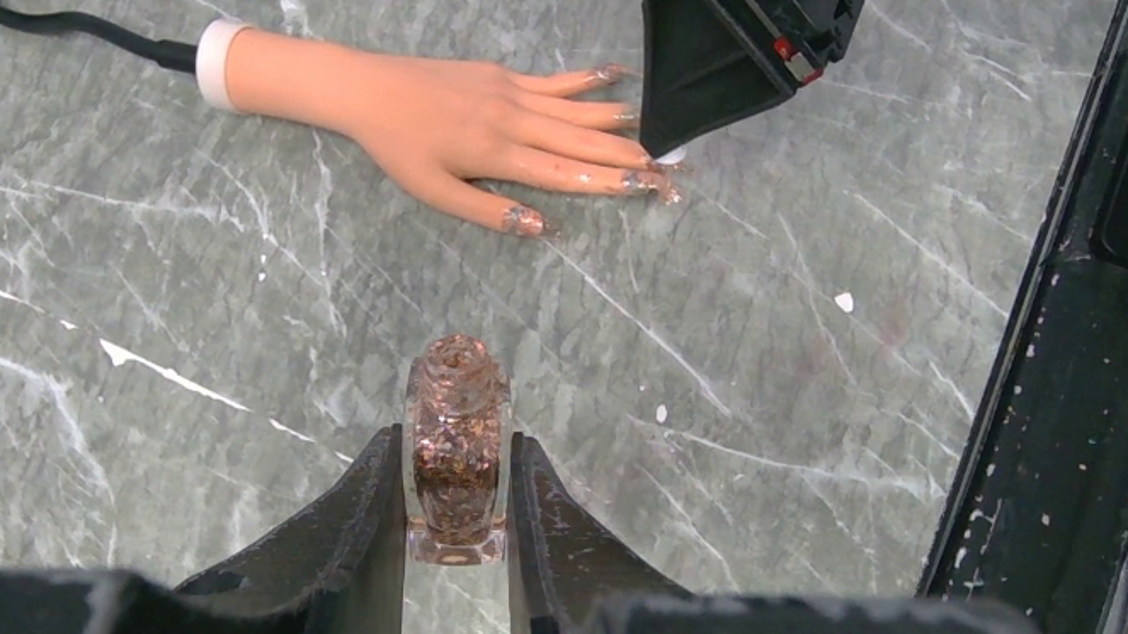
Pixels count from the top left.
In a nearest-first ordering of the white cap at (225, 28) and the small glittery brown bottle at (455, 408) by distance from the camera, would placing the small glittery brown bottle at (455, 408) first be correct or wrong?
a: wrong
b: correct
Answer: b
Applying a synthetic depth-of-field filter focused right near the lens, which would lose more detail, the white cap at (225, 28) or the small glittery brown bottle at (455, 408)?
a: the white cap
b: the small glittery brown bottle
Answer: a
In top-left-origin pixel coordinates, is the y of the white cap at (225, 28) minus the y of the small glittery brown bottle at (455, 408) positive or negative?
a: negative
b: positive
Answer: a
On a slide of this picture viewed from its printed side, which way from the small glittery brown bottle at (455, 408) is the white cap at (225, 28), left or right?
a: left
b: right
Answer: a
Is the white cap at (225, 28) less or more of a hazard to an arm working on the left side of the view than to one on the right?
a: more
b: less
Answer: a
